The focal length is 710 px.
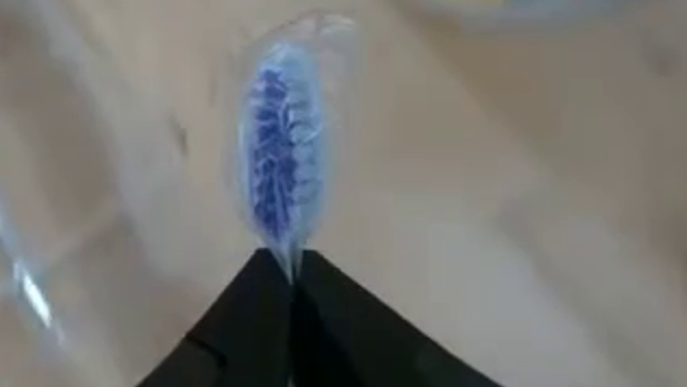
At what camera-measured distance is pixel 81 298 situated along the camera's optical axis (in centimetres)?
20.8

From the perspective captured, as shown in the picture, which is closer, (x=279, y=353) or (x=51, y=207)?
(x=279, y=353)

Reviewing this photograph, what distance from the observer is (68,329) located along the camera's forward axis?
20.5cm

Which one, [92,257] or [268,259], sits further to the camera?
[92,257]

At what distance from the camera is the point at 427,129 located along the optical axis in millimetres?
217

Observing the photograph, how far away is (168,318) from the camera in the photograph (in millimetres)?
203

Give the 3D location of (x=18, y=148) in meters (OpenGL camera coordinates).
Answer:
(-0.112, 0.015, -0.230)

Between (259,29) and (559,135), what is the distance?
0.326 feet

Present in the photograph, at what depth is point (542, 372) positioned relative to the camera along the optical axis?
0.623ft

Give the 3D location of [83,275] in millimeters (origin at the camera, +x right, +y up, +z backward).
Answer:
(-80, -26, -211)

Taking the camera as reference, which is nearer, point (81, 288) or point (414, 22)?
point (81, 288)

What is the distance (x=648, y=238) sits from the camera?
199 millimetres

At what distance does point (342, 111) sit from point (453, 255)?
0.180ft

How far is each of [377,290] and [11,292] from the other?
0.11 meters

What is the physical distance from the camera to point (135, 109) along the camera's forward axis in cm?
23.0

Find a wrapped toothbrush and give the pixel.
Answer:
[279, 155]

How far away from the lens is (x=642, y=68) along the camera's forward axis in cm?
21.6

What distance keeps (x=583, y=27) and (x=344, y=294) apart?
0.16 m
